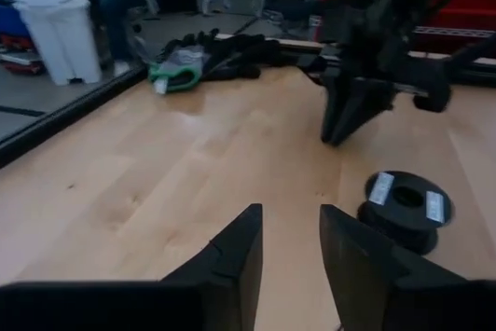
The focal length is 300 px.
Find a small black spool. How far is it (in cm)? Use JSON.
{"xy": [395, 214], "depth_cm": 22.3}
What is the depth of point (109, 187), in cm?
29.2
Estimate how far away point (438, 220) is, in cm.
21.7
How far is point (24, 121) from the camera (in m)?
1.979
